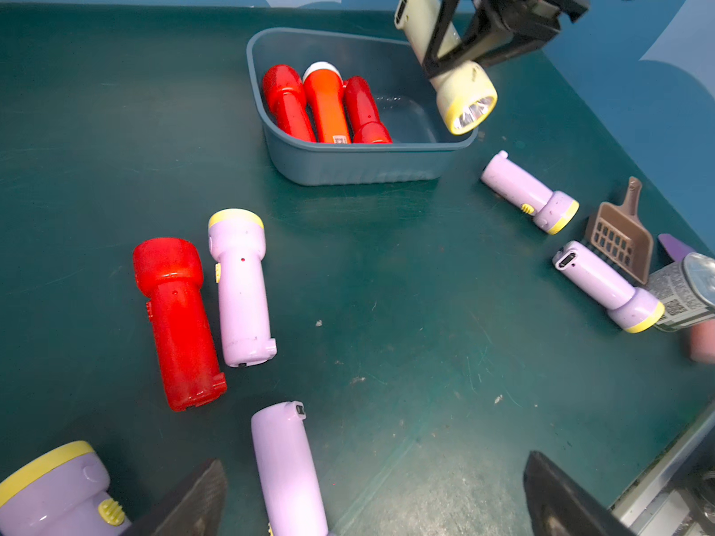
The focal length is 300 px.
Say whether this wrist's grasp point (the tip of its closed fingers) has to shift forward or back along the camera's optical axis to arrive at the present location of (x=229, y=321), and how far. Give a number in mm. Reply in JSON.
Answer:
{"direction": "forward", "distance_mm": 132}

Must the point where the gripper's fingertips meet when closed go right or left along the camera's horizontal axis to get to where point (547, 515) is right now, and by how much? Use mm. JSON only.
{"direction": "right", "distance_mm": 45}

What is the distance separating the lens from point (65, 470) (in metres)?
0.172

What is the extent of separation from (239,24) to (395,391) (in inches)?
18.28

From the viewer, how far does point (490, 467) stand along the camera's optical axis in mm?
249

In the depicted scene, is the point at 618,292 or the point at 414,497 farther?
the point at 618,292

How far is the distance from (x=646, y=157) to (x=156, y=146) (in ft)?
2.316

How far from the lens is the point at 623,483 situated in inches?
10.41

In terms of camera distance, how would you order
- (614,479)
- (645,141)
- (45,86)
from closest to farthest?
1. (614,479)
2. (45,86)
3. (645,141)

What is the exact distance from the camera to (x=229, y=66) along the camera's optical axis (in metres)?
0.376

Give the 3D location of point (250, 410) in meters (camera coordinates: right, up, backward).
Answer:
(-0.082, -0.103, -0.233)

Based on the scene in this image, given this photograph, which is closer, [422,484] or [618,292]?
[422,484]

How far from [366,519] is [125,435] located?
181 millimetres

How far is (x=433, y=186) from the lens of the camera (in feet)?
1.205

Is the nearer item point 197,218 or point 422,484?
point 422,484

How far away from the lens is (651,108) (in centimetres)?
47.1

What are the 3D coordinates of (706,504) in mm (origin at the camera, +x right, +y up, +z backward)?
(335, -211, -260)

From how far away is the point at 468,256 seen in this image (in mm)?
335

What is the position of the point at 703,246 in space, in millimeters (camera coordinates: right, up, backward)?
(541, 31, -438)

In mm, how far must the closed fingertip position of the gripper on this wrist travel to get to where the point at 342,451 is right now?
163

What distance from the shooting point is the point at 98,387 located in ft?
0.726

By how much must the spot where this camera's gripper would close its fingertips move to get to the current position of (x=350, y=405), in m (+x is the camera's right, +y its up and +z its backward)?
(-0.011, -0.054, -0.155)

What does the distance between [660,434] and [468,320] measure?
0.237 m

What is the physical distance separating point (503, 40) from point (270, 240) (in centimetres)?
24.1

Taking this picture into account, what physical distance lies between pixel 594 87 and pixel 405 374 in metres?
0.613

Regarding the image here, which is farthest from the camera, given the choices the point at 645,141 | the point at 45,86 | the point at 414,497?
the point at 645,141

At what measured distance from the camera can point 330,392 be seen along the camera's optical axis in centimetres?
24.9
